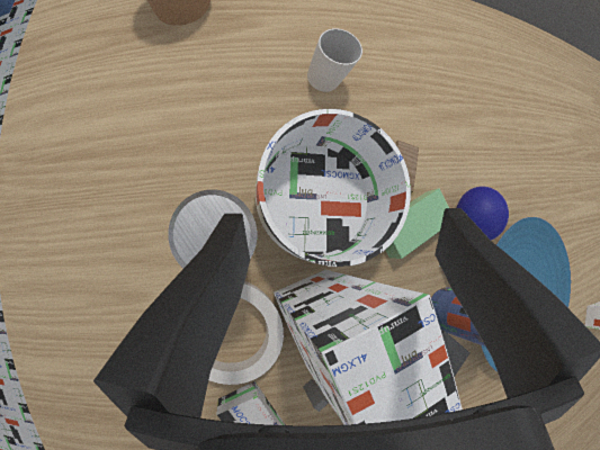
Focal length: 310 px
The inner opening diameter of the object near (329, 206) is 12 cm.
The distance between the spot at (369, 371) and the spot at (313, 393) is 18 cm.
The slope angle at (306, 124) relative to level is 89 degrees.
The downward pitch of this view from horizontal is 78 degrees.
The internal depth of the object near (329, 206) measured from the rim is 8 cm.
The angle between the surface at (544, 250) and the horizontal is 23 degrees.
